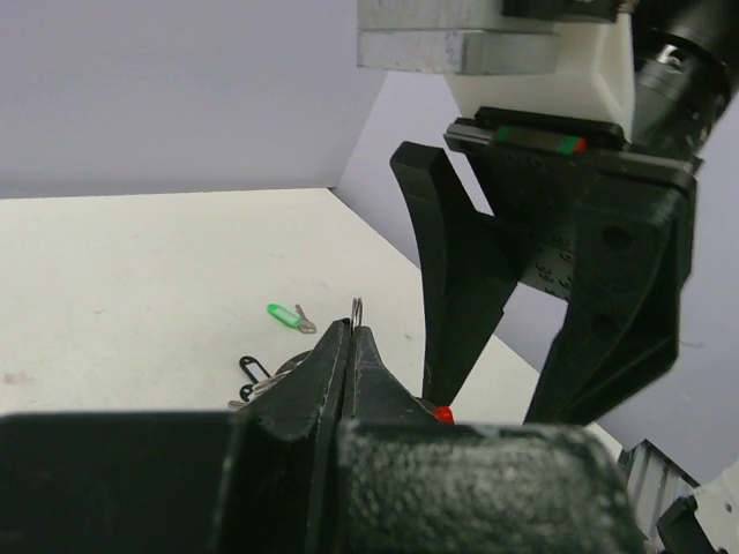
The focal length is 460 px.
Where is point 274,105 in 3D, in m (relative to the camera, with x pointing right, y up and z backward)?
(-0.150, 0.286, -0.732)

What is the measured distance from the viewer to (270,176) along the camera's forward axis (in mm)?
833

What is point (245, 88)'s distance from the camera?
0.672 metres

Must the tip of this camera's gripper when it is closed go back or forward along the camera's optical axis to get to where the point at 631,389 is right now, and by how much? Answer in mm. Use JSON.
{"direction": "forward", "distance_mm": 23}

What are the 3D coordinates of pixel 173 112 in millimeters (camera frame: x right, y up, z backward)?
(-266, 234, -620)

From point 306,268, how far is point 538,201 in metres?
0.552

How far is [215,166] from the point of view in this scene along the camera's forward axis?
2.401 feet

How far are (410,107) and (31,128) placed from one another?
0.594 m

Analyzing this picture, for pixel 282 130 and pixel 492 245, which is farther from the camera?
pixel 282 130

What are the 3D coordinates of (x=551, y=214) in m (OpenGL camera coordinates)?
(0.064, 0.023, -0.156)

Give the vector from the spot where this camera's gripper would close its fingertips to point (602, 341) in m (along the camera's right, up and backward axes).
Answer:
(0.078, -0.001, 0.010)

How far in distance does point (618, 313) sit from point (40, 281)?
1.707 ft

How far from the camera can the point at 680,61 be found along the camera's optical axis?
0.157 m

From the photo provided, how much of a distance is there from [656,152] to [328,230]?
2.311 feet

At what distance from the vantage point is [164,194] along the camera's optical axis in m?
0.673

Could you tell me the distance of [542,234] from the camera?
0.171 metres

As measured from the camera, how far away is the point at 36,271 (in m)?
0.463

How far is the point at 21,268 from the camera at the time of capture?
0.459m

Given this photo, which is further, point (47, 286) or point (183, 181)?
point (183, 181)

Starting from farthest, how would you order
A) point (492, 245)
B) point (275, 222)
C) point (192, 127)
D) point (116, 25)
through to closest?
point (275, 222), point (192, 127), point (116, 25), point (492, 245)

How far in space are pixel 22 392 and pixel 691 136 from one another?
1.537 ft

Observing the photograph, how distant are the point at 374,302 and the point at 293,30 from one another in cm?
42.1

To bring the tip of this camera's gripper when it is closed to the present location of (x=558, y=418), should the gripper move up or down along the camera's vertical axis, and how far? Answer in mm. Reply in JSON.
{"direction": "down", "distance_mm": 31}

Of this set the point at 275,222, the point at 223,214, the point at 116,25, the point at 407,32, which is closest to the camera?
the point at 407,32

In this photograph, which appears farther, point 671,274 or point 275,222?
point 275,222

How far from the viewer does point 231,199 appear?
745mm

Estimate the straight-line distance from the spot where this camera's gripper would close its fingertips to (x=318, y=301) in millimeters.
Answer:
488
